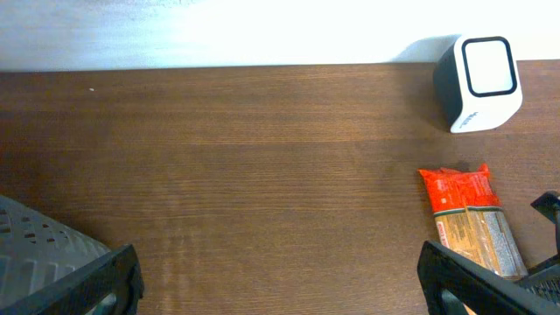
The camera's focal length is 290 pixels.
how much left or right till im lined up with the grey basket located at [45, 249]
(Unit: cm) Maybe 18.1 cm left.
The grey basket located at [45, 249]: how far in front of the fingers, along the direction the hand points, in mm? Estimated 93 mm.
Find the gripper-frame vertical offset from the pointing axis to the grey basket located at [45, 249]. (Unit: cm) Move the gripper 8.7 cm down.
